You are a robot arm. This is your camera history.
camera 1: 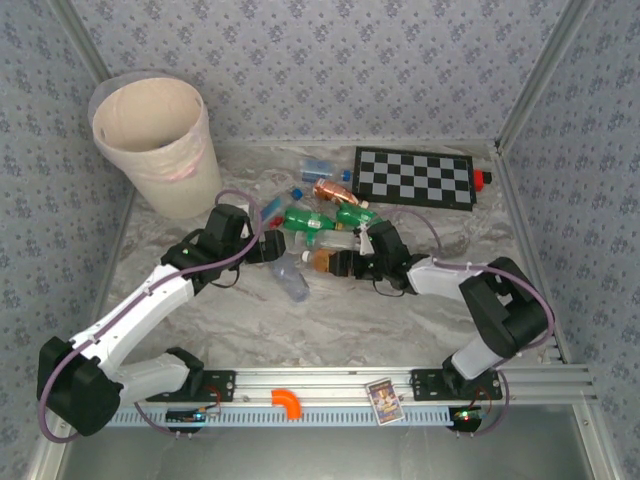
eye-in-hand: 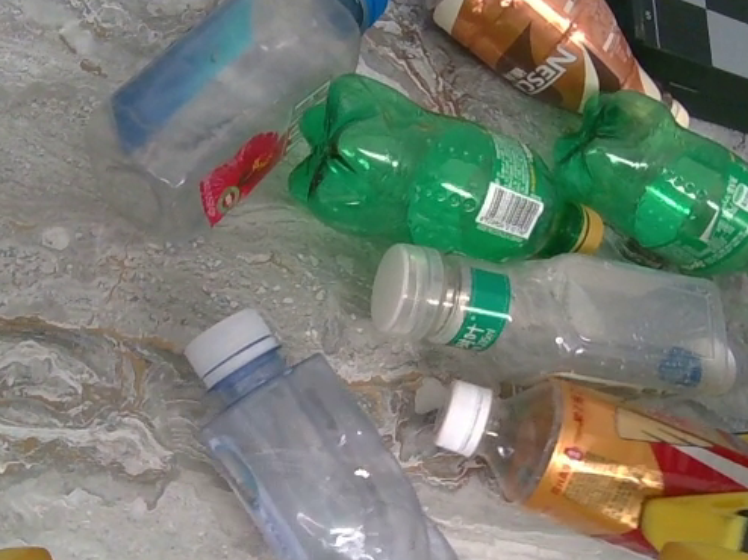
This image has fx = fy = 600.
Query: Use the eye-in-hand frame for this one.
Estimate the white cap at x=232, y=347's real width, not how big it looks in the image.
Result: Looks like 1.8 centimeters.
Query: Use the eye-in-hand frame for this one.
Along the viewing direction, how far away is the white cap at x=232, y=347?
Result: It's 21.4 centimeters away.
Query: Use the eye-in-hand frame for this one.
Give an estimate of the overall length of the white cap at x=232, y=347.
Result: Looks like 3.1 centimeters.
